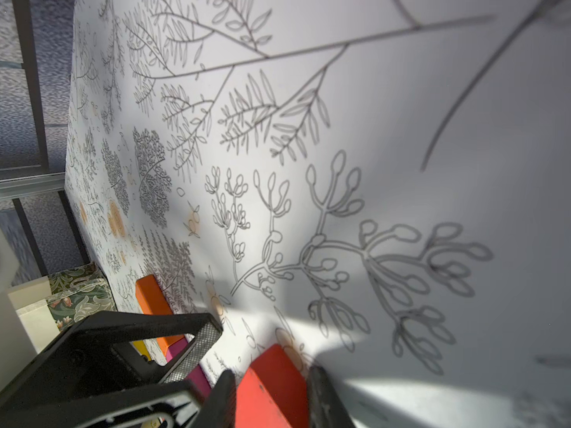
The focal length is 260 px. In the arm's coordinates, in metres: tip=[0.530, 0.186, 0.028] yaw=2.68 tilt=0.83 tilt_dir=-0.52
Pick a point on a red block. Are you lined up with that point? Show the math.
Red block: pixel (271, 399)
Spot straight below the gripper: (277, 377)
Error right in the image ≈ 0.001 m
Error up in the image ≈ -0.006 m
Image right, in the arm's axes = (cos(yaw), sin(yaw)) = (cos(2.68), sin(2.68)) = (-0.895, 0.445)
Image up, in the arm's axes = (-sin(yaw), cos(yaw)) = (-0.445, -0.895)
Move = error right × image right + error up × image up = 0.001 × (-0.895, 0.445) + (-0.006) × (-0.445, -0.895) = (0.002, 0.006) m
New position = tip + move = (0.530, 0.186) + (0.002, 0.006) = (0.532, 0.192) m
Distance to move = √(0.002² + 0.006²) = 0.006 m
Lined up (within 0.02 m)? 0.006 < 0.02, so yes
